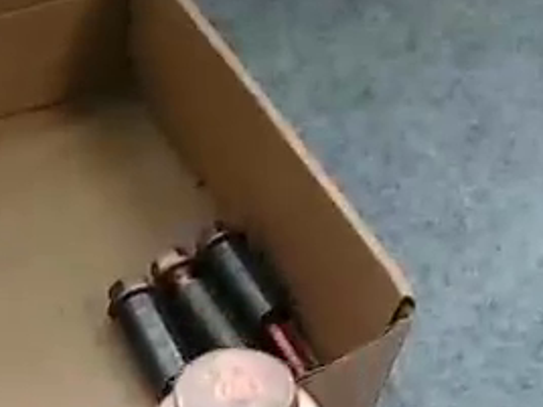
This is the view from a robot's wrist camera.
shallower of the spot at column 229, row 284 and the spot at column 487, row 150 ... spot at column 229, row 284
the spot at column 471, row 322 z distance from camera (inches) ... 13
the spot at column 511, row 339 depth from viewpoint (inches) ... 13
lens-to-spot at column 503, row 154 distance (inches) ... 15
